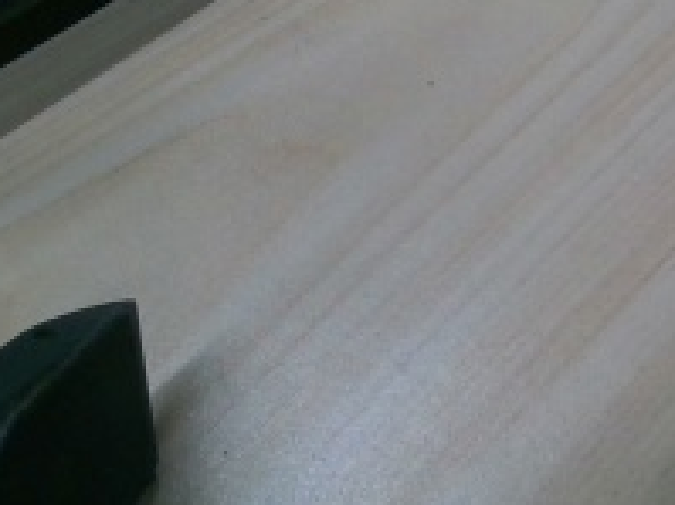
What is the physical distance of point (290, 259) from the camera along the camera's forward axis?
117 mm

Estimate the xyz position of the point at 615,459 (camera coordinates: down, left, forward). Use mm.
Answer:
(28, -37, 94)

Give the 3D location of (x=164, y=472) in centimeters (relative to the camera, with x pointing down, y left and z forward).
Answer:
(3.0, 2.3, 10.1)

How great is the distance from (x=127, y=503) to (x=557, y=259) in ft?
0.225

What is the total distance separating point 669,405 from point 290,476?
0.174ft

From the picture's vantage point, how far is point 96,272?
0.393 ft

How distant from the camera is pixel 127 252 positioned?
12.1cm

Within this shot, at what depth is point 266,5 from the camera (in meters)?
0.147

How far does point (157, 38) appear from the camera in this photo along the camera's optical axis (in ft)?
0.479

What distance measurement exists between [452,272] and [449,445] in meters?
0.027

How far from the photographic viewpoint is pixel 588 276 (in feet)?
0.356

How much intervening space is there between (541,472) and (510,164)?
52 mm

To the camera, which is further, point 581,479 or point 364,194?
point 364,194

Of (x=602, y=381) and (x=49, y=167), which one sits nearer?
(x=602, y=381)

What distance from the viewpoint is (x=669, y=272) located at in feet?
0.351

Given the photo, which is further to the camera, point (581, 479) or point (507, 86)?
point (507, 86)

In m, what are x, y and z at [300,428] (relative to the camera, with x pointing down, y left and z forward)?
(0.024, 0.005, 0.102)

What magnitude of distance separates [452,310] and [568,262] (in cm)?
2.0

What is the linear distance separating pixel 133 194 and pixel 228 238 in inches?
0.75

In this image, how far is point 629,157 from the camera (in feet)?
0.390

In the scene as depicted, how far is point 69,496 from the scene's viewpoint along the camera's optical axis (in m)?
0.071
